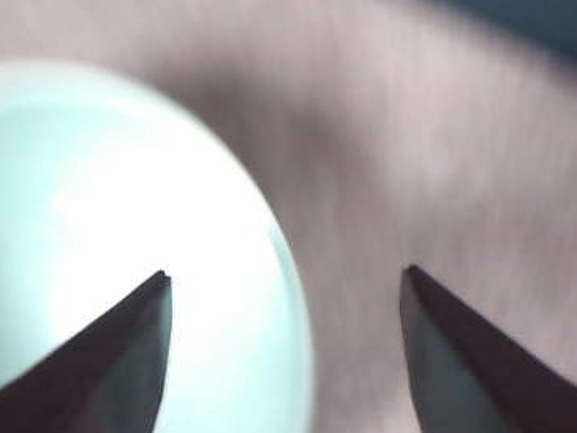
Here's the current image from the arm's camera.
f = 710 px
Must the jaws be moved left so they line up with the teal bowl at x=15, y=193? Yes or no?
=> yes
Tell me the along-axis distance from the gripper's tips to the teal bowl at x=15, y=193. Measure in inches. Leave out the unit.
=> 2.8
